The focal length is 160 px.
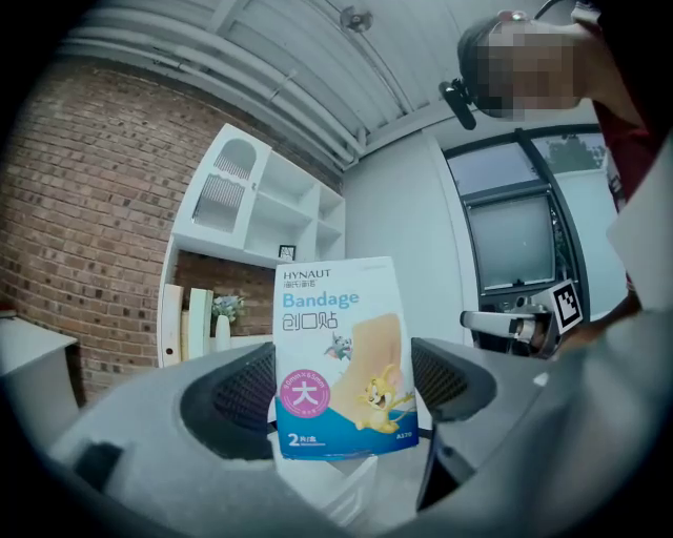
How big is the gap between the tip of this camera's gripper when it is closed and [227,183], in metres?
0.823

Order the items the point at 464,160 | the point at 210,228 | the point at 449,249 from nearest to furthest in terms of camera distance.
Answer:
1. the point at 210,228
2. the point at 449,249
3. the point at 464,160

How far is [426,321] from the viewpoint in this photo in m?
0.978

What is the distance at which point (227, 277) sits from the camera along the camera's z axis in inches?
31.93

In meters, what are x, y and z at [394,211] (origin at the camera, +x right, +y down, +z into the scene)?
(0.480, -0.483, 1.290)

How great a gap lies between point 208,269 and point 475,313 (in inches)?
42.08

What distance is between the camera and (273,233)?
3.316 ft

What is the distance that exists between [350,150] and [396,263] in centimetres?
132.2

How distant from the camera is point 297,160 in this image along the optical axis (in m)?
1.324

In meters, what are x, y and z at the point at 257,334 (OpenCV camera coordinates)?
(-0.519, 0.427, 0.896)

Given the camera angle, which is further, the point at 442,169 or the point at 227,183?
the point at 442,169

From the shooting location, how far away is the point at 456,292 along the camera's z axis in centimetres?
88.9

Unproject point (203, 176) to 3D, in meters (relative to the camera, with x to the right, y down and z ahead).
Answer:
(-0.577, -0.390, 0.496)

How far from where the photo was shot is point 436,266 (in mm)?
1003

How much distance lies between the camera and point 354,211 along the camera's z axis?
1.587 meters

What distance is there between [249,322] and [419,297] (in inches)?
44.63

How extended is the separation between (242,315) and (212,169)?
794 millimetres

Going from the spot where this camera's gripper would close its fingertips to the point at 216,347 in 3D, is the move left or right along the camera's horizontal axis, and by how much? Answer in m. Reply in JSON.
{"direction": "left", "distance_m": 0.610}

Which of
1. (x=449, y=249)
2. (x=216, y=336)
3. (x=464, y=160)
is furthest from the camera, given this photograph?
(x=464, y=160)

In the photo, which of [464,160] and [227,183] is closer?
[227,183]

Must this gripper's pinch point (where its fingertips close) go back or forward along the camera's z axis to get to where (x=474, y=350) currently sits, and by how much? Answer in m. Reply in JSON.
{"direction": "back", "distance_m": 0.055}

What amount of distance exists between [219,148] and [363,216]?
1.256m

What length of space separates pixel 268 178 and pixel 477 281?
5.623 feet

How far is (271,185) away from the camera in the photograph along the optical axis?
3.386 ft

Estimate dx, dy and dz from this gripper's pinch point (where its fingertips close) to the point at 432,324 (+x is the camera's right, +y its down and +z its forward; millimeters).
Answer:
(621, 330, 837)

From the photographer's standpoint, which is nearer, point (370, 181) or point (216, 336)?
point (216, 336)

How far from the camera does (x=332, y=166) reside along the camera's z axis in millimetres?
1714
